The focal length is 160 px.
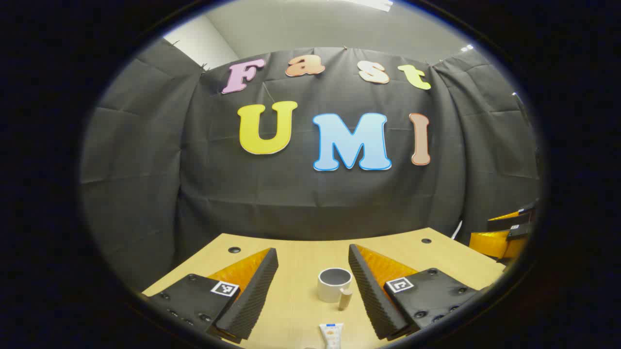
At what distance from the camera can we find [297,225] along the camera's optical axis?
63.6cm

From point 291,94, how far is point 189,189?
73.6 cm

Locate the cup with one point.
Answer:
(335, 284)

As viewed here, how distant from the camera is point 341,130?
603 millimetres

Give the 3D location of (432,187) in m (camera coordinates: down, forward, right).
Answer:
(0.051, 0.622, 0.631)

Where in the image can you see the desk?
[301,257]

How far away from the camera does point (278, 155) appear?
0.628m

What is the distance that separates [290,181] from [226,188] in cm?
30.5

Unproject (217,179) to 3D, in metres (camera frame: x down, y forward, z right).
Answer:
(0.000, 0.629, -0.432)

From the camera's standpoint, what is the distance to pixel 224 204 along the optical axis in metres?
0.635

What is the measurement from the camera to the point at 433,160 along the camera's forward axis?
61.2cm

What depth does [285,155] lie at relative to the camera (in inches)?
24.73

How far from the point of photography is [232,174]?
62.9 cm

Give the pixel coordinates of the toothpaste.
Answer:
(332, 334)

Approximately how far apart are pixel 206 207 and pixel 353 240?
0.706 m

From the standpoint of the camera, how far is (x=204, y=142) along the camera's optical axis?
0.622m

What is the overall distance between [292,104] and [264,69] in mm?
343
